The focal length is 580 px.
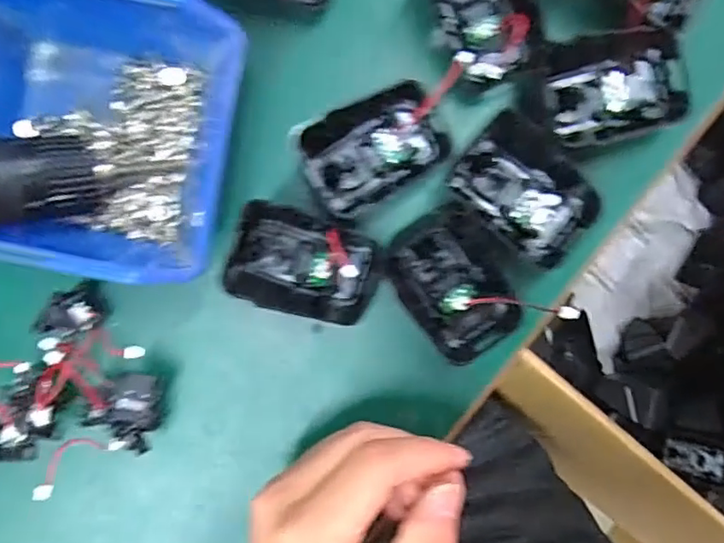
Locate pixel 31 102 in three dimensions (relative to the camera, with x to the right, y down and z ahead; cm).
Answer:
(-16.1, -8.2, 28.0)

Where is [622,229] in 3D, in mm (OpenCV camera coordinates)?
(295, -48, 650)

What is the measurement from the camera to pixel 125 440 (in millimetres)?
269

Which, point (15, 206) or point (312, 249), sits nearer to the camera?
point (15, 206)

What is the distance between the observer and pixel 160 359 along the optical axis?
0.29 metres

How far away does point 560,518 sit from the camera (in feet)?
1.30

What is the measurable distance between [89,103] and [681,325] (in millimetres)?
601

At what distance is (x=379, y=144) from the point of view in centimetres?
26.7

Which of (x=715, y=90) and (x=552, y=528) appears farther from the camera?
(x=552, y=528)

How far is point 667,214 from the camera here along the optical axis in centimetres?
64.6

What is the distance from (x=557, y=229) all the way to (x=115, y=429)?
0.738 feet

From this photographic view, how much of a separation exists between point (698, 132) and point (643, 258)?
0.42 m

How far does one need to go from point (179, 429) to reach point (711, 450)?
55.3cm

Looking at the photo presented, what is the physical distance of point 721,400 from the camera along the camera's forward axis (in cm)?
58.0

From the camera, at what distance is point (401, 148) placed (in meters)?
0.27

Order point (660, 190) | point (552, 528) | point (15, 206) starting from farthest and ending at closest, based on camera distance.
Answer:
point (660, 190)
point (552, 528)
point (15, 206)

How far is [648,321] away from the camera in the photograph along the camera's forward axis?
0.64 m

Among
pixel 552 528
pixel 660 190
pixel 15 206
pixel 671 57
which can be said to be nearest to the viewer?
pixel 15 206

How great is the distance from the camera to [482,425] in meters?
0.43

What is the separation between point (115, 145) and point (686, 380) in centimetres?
57.9

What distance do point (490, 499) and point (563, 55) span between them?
0.912 ft

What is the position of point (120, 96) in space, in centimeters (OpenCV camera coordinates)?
(-11.4, -8.2, 27.1)

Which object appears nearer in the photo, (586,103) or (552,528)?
(586,103)
